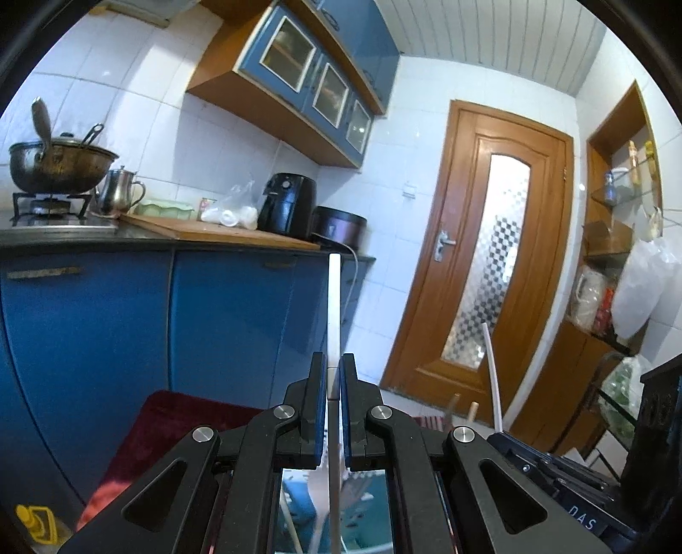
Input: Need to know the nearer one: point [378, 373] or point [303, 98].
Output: point [303, 98]
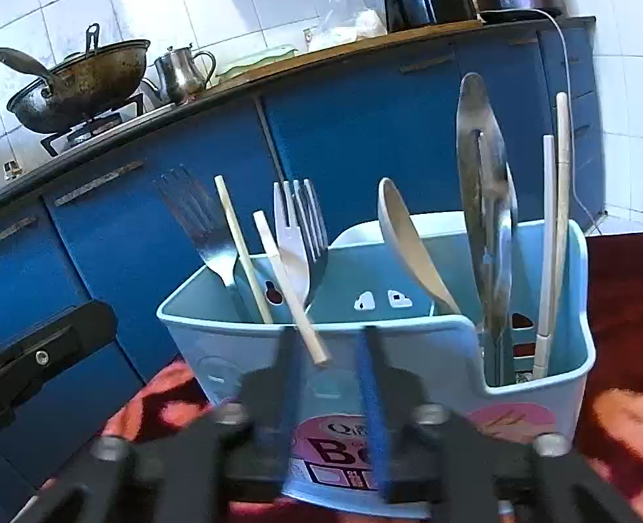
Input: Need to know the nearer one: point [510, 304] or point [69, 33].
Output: point [510, 304]
